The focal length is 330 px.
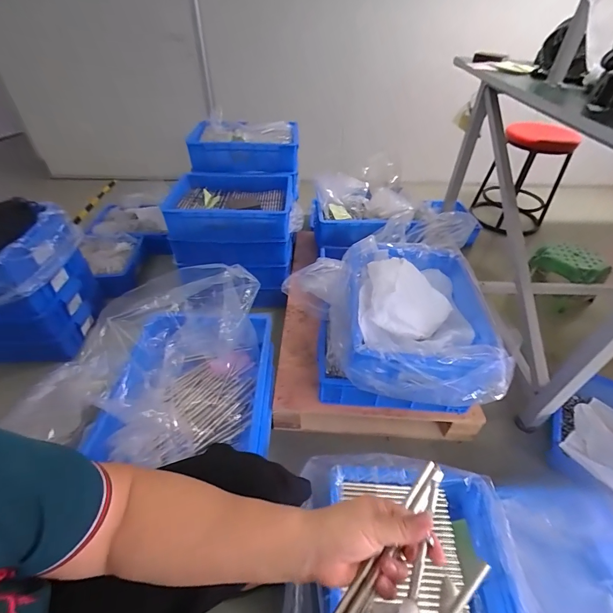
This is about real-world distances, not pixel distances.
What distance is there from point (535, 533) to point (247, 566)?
694mm

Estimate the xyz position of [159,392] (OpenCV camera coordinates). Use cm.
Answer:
(-32.3, 18.9, 72.3)

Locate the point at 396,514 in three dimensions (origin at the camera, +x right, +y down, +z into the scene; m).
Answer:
(0.090, 0.207, 0.328)

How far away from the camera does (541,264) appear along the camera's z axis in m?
1.321

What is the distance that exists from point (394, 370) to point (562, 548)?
484 mm

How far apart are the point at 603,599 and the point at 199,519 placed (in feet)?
2.564

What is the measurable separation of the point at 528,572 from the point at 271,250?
102.3 centimetres

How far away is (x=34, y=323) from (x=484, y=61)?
5.398ft

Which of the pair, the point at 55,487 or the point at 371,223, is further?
the point at 371,223

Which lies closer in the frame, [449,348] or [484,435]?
[449,348]

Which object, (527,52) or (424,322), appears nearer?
(424,322)

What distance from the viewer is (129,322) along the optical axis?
27.02 inches

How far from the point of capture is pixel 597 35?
0.775m

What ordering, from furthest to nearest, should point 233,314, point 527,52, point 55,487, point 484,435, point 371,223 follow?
point 527,52 > point 371,223 > point 484,435 > point 233,314 > point 55,487

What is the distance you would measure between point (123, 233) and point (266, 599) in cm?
145.5

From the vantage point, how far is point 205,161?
1260 millimetres

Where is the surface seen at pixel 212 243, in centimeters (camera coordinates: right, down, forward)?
(-31.6, -21.3, 111.2)

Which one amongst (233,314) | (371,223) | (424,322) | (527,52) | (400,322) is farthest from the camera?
(527,52)

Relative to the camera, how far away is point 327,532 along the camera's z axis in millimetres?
312

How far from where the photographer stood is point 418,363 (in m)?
0.658

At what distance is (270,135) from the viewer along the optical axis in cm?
135.1

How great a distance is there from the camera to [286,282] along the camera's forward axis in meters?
1.070

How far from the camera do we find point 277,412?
87.3 cm
